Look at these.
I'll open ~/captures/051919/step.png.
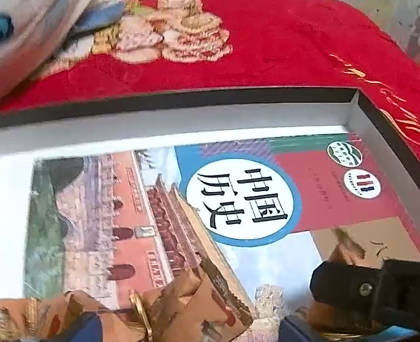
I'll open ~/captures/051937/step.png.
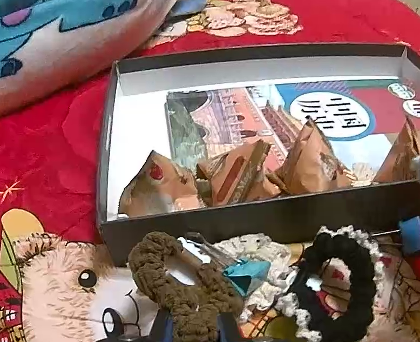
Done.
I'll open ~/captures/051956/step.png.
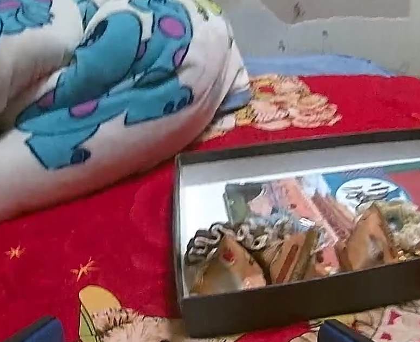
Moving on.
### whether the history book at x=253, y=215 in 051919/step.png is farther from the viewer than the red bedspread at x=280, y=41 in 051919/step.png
no

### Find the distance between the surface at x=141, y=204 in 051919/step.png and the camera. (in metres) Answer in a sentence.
From the lens, the surface at x=141, y=204 in 051919/step.png is about 0.261 meters away.

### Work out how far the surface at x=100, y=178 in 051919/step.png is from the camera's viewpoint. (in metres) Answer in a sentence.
Looking through the camera, the surface at x=100, y=178 in 051919/step.png is about 0.275 meters away.

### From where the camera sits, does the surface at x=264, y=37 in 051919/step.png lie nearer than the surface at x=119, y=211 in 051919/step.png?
no

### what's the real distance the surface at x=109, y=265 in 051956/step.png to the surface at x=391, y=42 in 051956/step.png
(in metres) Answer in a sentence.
As the crow flies, the surface at x=109, y=265 in 051956/step.png to the surface at x=391, y=42 in 051956/step.png is 1.279 meters.

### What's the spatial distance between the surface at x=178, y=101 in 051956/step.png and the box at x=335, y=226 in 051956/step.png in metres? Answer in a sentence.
The straight-line distance between the surface at x=178, y=101 in 051956/step.png and the box at x=335, y=226 in 051956/step.png is 0.233 meters.

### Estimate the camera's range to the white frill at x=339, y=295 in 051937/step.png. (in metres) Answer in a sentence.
In camera coordinates, the white frill at x=339, y=295 in 051937/step.png has a depth of 0.213 meters.

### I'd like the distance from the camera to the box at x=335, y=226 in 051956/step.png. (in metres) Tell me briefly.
The box at x=335, y=226 in 051956/step.png sits 0.348 meters from the camera.

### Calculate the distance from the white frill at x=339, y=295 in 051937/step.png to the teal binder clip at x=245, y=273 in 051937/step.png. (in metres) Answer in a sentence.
Measured point to point, the white frill at x=339, y=295 in 051937/step.png and the teal binder clip at x=245, y=273 in 051937/step.png are 0.060 meters apart.

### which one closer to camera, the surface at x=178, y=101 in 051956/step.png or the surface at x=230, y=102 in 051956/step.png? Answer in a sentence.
Of the surface at x=230, y=102 in 051956/step.png and the surface at x=178, y=101 in 051956/step.png, the one nearer the lens is the surface at x=178, y=101 in 051956/step.png.

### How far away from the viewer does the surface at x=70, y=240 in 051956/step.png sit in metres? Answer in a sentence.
The camera sees the surface at x=70, y=240 in 051956/step.png at a depth of 0.378 meters.

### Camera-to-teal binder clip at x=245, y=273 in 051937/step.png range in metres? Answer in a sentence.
The camera is separated from the teal binder clip at x=245, y=273 in 051937/step.png by 0.201 meters.

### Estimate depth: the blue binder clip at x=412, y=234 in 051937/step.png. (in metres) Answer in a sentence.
The blue binder clip at x=412, y=234 in 051937/step.png appears at a camera distance of 0.237 meters.

